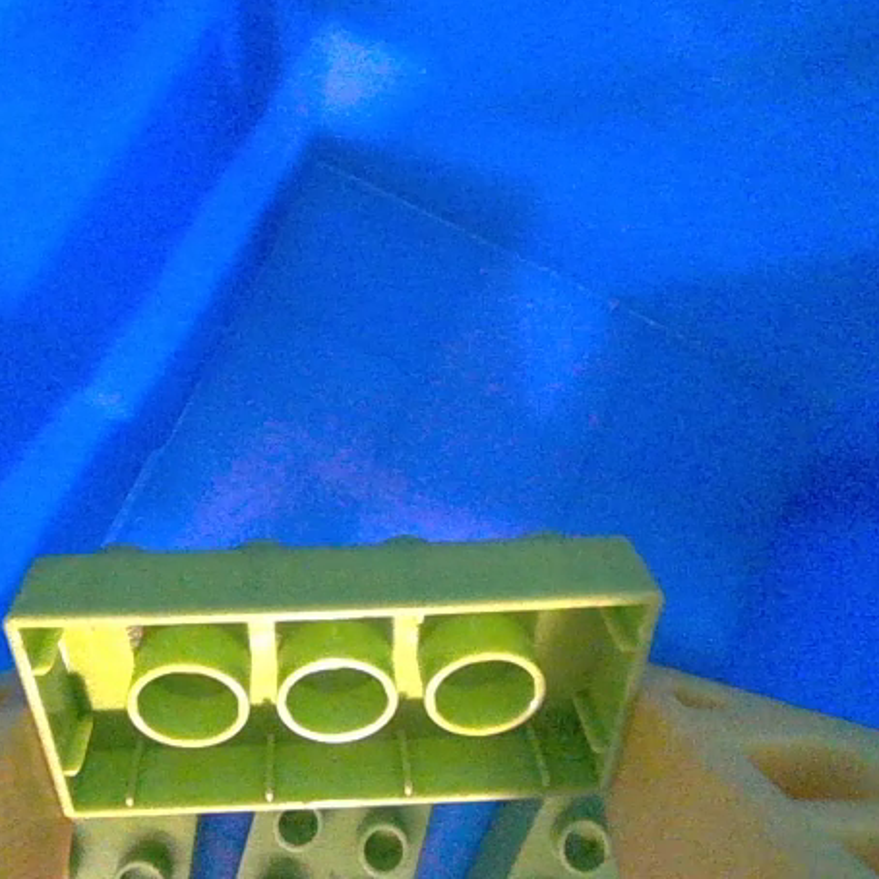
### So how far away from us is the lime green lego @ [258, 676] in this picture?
8.5 cm

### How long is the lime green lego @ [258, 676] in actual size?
6.2 cm

